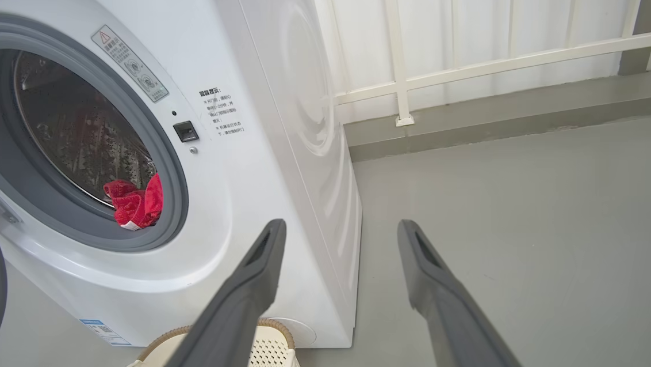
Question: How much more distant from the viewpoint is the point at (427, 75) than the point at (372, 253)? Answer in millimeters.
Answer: The point at (427, 75) sits deeper in the scene than the point at (372, 253), by 296 millimeters.

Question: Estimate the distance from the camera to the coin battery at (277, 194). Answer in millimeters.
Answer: The camera can't see the coin battery from here.

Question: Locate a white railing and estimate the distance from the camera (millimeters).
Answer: (482, 61), 947 millimeters

